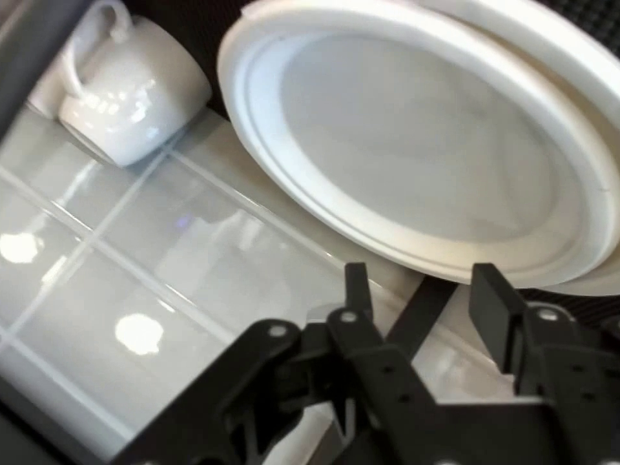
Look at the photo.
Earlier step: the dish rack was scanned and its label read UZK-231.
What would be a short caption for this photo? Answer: Gripper near white dishes and tiles
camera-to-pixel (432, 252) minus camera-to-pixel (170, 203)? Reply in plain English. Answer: Looks like -10.0 cm.
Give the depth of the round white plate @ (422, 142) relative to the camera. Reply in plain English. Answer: That's 25.6 cm.
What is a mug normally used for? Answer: It is used for drinking hot drinks such as coffee or tea.
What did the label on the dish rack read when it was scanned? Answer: UZK-231
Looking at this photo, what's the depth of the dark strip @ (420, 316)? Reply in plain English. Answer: It's about 37.4 cm away.
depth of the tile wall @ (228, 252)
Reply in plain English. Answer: 41.3 cm, roughly.
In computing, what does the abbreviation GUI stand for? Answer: Graphical user interface
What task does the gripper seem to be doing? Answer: Handling dishes
